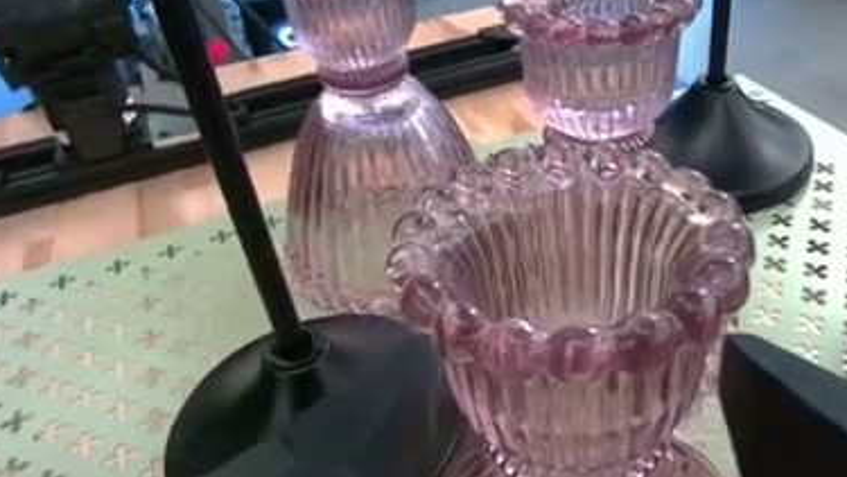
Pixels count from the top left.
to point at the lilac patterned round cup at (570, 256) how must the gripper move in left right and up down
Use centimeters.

0.3 centimetres to the left, 1.1 centimetres up

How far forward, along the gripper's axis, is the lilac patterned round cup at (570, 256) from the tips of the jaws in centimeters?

2.0 centimetres

